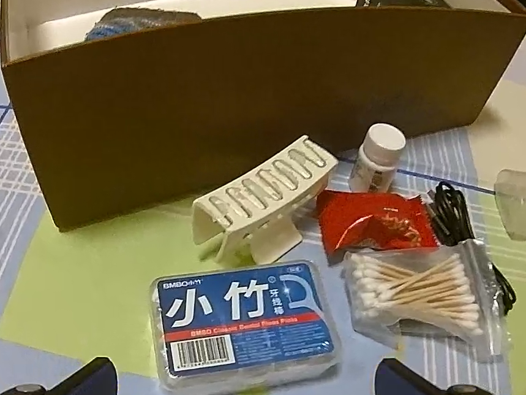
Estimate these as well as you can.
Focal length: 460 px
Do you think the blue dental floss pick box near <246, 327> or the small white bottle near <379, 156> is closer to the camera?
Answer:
The blue dental floss pick box, by the look of it.
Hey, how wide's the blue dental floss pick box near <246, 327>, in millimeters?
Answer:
Looks like 56 millimeters.
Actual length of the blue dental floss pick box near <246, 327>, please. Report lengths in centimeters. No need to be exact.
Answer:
I'd guess 8 centimeters.
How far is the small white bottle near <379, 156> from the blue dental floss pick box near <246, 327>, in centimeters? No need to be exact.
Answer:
Just about 14 centimeters.
